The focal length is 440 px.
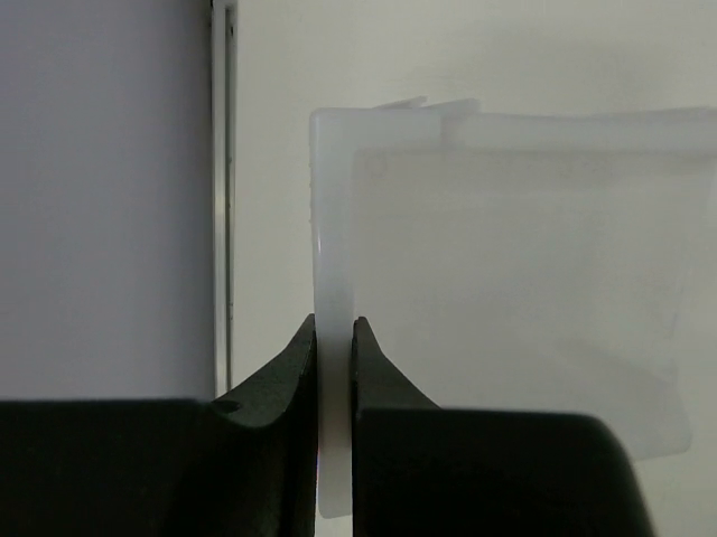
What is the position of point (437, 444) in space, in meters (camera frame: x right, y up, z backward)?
(0.006, -0.013, -0.033)

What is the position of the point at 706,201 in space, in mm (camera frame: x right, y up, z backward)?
(172, 34, -213)

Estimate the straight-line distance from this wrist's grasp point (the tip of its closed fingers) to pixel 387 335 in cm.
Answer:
5.2

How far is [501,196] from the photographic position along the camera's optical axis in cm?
19.4

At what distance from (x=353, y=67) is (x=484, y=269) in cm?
19.8

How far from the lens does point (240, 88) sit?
33.8 cm

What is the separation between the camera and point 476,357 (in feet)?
0.668

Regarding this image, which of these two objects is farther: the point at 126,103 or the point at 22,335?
the point at 126,103

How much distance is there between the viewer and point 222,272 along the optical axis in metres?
0.366

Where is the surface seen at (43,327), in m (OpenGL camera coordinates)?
(-0.176, -0.031, -0.243)

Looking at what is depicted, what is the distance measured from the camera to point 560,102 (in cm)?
29.0

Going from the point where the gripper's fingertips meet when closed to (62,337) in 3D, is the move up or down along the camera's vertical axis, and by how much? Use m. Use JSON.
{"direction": "down", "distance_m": 0.021}

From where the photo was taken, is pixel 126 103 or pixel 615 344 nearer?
pixel 615 344

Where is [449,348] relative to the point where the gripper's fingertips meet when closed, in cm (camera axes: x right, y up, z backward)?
(4.8, -1.8, -5.1)

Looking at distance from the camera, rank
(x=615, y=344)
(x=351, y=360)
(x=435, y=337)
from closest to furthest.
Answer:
1. (x=351, y=360)
2. (x=435, y=337)
3. (x=615, y=344)

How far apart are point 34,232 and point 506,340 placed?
0.252m

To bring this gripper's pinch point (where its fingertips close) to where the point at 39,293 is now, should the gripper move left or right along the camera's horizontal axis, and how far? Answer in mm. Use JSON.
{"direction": "left", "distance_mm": 170}

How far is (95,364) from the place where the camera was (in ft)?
0.926

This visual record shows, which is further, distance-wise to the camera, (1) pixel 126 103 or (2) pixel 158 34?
(2) pixel 158 34

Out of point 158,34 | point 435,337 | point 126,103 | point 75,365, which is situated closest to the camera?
point 435,337

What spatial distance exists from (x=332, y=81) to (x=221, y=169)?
0.115 m

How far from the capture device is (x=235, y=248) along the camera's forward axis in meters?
0.356

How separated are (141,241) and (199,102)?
131mm

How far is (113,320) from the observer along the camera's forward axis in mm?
294

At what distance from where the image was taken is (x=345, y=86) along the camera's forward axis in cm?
32.0

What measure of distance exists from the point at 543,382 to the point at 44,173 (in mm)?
285

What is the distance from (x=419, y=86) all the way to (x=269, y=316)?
0.208 metres
